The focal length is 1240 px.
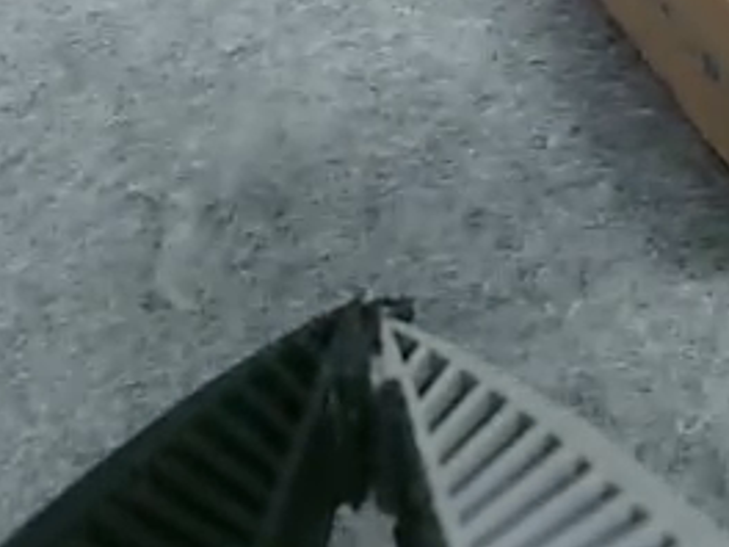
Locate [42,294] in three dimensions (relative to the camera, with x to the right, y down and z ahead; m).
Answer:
(-0.077, 0.005, 0.307)

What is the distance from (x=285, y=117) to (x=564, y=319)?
0.354 feet

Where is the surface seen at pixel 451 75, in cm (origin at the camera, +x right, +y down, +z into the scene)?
(2.3, -5.3, 33.1)

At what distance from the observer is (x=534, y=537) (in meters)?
0.09

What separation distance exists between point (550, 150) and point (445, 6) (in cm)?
7.4

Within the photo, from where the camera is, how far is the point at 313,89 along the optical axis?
1.117ft

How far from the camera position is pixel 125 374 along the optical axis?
282mm

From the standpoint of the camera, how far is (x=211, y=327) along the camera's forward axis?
28.6cm

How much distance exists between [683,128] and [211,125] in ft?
0.41

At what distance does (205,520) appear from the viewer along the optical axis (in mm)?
98

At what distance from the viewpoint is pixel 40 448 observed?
0.27 m

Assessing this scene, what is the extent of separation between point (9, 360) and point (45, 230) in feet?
0.14

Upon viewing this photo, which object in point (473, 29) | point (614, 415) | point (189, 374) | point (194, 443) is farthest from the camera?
point (473, 29)

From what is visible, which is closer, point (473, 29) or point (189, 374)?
point (189, 374)

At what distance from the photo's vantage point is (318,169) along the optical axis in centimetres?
31.6

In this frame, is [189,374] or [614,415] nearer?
[614,415]

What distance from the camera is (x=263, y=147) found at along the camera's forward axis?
0.33m

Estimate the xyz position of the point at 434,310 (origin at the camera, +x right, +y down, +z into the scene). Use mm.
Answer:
(15, 8, 273)

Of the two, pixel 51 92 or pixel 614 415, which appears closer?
pixel 614 415

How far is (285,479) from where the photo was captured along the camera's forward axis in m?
0.10

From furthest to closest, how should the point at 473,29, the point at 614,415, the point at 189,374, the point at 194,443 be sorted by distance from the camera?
the point at 473,29
the point at 189,374
the point at 614,415
the point at 194,443

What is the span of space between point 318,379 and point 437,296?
0.542 feet

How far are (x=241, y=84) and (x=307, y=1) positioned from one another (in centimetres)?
4.1
